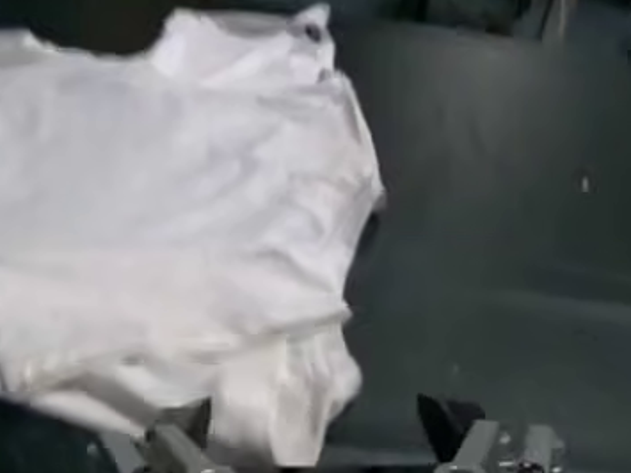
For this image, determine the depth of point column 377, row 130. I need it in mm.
Around 497 mm.

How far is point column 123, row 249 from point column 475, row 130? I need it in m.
Approximately 0.309 m.

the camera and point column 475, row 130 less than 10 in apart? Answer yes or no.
No

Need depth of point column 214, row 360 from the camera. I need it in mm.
About 300 mm from the camera.

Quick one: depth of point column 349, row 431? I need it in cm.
It's 28.7 cm away.

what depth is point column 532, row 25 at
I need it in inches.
114.4 in.

